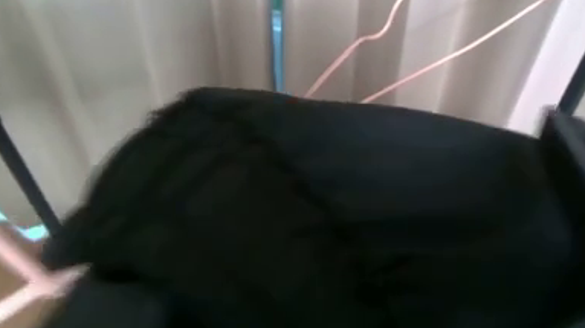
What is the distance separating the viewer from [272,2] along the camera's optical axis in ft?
2.30

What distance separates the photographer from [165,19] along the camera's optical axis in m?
0.78

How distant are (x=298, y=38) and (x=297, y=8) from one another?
0.05 m

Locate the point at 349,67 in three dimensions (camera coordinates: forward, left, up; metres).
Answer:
(0.788, -0.093, 0.157)

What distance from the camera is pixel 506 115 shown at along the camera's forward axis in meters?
0.74

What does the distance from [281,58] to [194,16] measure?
5.75 inches

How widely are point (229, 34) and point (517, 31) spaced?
430 millimetres

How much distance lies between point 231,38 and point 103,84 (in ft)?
0.94

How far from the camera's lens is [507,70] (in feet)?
2.25

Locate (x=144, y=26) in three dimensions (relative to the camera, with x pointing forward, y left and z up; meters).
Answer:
(0.796, 0.230, 0.217)

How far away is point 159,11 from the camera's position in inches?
30.22

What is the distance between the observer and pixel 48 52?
887 mm

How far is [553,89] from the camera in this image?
684mm

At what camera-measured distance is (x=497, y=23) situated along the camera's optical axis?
649 millimetres

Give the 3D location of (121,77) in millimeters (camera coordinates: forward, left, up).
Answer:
(902, 298, 155)

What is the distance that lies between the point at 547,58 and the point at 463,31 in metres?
0.12

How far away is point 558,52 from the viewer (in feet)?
2.10

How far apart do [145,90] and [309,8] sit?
1.199 feet
